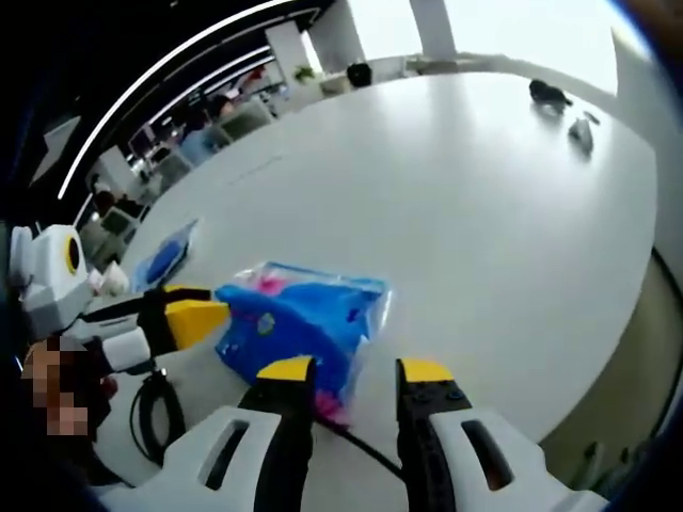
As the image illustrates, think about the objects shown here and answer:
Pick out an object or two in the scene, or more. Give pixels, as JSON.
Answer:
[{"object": "black cable coil", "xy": [155, 416]}]

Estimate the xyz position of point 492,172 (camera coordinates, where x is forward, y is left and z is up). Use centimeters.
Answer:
(22.7, -17.5, 10.9)

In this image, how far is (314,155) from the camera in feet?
1.267

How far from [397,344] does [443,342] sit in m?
0.031

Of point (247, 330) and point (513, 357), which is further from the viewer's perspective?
point (247, 330)

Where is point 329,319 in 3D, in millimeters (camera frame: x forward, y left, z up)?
(140, 14, -38)

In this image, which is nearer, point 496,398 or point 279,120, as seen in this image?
point 496,398

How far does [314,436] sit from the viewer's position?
0.114 m

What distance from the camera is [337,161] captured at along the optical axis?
33.9cm

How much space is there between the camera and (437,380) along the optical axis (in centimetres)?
8.0

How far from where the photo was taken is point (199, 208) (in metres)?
0.425

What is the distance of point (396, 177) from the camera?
10.43 inches

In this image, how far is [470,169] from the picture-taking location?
0.792 ft

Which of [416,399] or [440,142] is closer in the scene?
[416,399]

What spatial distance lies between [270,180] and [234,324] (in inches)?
11.23

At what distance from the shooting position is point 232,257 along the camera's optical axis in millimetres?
258

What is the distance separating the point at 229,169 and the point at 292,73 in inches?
207.26

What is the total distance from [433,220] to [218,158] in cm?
90.5
